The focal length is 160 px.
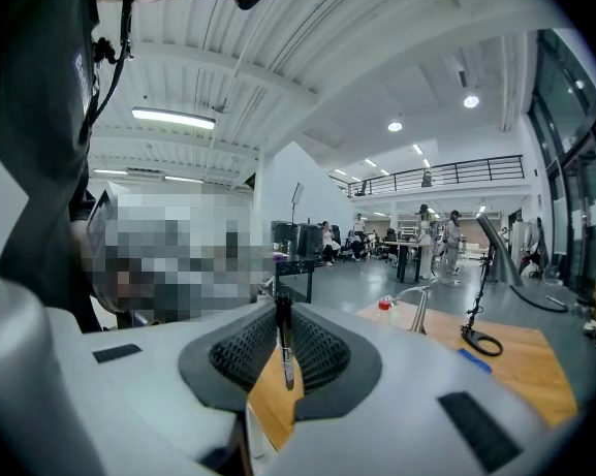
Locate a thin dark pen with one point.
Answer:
(286, 348)

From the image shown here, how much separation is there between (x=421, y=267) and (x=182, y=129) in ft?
16.95

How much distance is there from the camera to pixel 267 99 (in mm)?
1556

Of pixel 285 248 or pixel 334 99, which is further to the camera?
pixel 285 248

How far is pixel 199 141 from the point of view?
7.705 feet

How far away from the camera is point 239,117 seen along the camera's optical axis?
1.85 metres

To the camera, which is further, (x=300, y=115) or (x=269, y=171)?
(x=269, y=171)

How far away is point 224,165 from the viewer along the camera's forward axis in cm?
353.7

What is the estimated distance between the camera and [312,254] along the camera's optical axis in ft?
11.29

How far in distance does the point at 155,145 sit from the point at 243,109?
2.43 meters

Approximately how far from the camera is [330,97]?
1.31 metres

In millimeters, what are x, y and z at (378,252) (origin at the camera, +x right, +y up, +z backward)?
(2345, -430, -4287)

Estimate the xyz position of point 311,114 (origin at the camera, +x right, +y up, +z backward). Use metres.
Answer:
(0.179, 1.497, -1.580)

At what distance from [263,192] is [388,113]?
11.625ft

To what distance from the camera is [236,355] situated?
0.07 meters

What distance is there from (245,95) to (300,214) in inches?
94.89

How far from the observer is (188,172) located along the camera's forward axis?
3.59m

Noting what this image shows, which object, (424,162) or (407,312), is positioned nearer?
(407,312)
